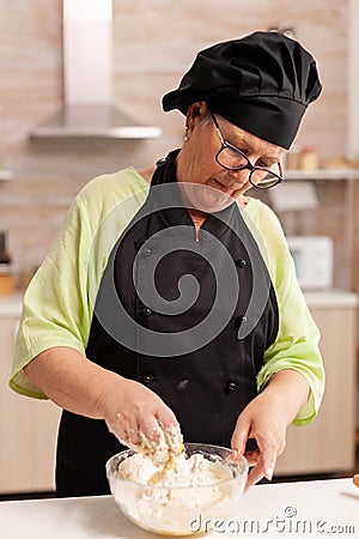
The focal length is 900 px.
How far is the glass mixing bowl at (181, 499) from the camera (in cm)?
127.6
